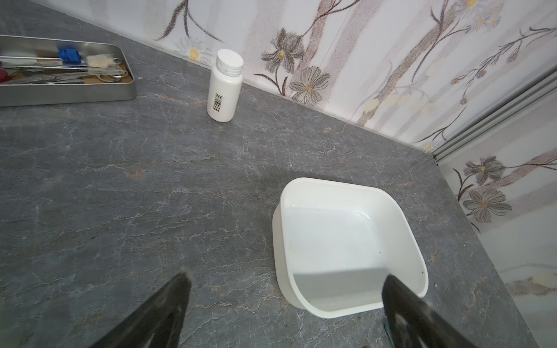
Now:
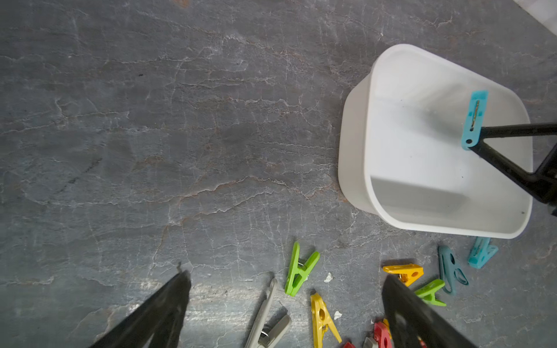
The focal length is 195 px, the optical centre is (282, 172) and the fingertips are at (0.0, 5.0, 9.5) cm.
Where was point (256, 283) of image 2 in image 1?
out of view
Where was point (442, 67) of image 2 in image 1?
[330, 185]
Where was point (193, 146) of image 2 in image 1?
[138, 291]
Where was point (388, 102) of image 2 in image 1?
[306, 209]
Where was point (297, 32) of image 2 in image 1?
[229, 177]
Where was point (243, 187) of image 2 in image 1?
[189, 320]
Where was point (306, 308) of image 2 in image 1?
out of view
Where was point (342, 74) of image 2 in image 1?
[268, 197]
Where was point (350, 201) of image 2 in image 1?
[292, 303]
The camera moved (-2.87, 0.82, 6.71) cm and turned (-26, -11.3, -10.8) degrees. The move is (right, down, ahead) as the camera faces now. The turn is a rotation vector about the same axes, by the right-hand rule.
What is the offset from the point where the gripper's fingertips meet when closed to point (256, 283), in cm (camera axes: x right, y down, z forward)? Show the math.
Match in image 1: out of view, so can't triangulate
Depth: about 19.4 cm
Right of the camera: about -2.7 cm
Down from the camera: about 10.4 cm
Offset = (right, down, depth) - fingertips = (-2.7, 10.4, 19.4) - (0.0, 5.0, 9.5) = (-2.7, 5.4, 9.9) cm
Between the fingers? no
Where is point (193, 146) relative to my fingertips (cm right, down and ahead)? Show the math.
Match in image 1: (138, 291)
Lens distortion: small, but non-square pixels can throw off triangulation
Depth: about 18.3 cm
Right of the camera: about -8.5 cm
Down from the camera: about -2.3 cm
Offset = (right, down, depth) - fingertips = (-8.5, -2.3, 18.3) - (0.0, 5.0, 9.5) = (-8.5, -7.3, 8.8) cm
Between the fingers? no
